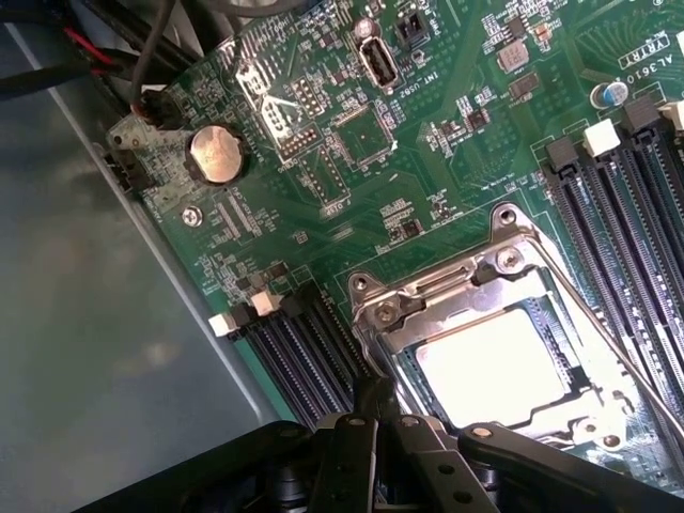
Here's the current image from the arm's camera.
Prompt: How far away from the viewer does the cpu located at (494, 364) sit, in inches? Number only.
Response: 5.9

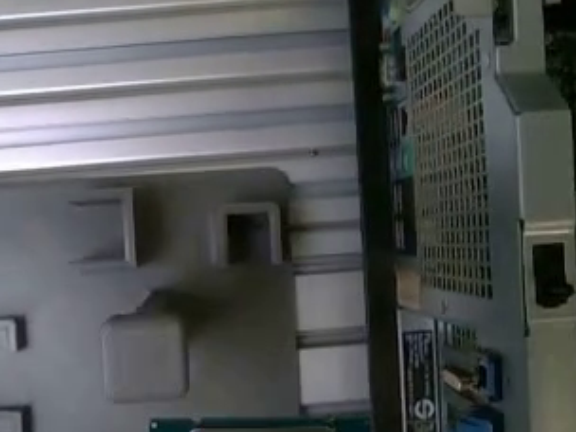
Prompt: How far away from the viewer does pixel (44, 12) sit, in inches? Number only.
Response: 15.0

